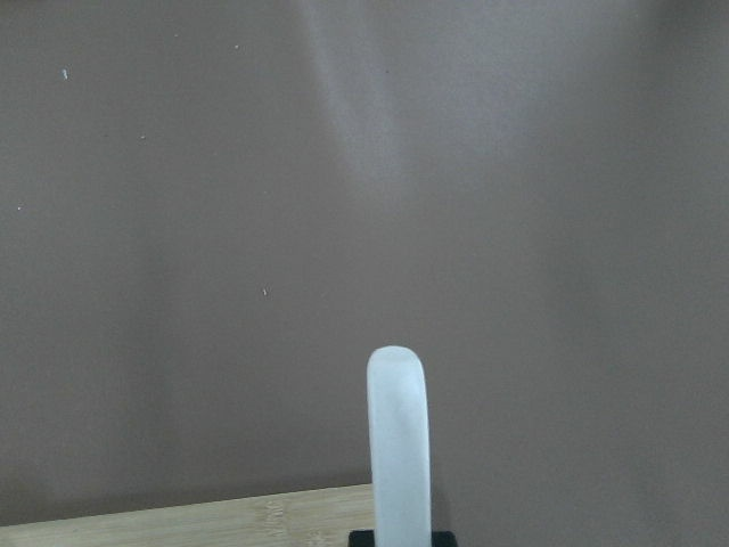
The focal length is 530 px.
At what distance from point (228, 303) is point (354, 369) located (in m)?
0.087

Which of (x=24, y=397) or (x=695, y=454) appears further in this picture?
(x=695, y=454)

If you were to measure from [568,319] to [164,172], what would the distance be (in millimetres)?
274

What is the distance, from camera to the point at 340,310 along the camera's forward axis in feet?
1.074

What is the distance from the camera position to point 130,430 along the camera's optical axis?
0.993ft

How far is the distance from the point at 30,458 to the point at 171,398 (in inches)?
3.22

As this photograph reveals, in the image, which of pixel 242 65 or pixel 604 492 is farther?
pixel 242 65

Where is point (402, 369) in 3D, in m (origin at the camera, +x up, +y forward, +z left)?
(-0.026, 0.145, -0.010)

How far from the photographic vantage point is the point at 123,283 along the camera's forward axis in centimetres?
32.0

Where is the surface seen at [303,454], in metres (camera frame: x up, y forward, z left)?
(-0.103, 0.307, 0.036)

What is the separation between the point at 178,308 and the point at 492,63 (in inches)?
10.64

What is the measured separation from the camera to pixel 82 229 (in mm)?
325

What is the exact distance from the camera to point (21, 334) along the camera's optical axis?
308mm

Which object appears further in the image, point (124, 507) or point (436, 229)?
point (436, 229)

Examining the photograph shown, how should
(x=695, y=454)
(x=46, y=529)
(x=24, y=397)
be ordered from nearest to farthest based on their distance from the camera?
(x=46, y=529), (x=24, y=397), (x=695, y=454)

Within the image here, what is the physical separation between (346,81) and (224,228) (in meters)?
0.131

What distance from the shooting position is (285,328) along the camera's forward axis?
0.322 m

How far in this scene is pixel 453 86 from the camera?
36.8cm

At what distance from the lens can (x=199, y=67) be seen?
35.5cm

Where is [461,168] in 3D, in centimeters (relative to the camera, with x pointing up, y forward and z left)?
(7.3, 35.5, -6.5)

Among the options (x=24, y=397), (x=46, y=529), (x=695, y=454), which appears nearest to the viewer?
(x=46, y=529)

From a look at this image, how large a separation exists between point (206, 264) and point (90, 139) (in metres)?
0.112

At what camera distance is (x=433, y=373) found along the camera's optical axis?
32.4 cm
